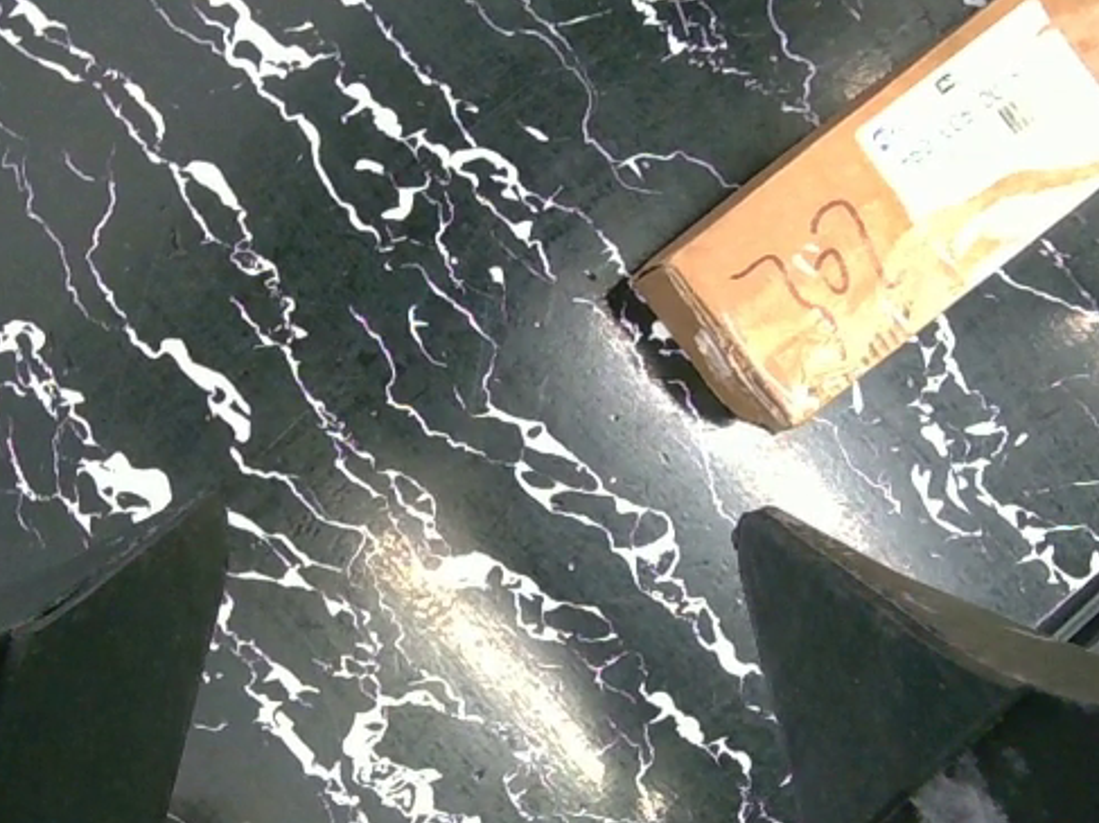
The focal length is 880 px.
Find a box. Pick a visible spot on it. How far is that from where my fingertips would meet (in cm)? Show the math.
Where the fingertips would meet: at (486, 526), depth ~ 14.9 cm
Box: at (847, 246), depth ~ 28.8 cm
Forward = object depth - fingertip depth = 28.8 - 14.9 = 13.9 cm
Right of the fingertips ~ 11.7 cm
Down from the fingertips ~ -7.4 cm
Straight-line distance = sqrt(forward**2 + right**2 + down**2) = sqrt(13.9**2 + 11.7**2 + (-7.4)**2) = 19.6 cm
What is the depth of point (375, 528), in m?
0.363
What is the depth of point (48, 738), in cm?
8.9
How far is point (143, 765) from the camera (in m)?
0.113
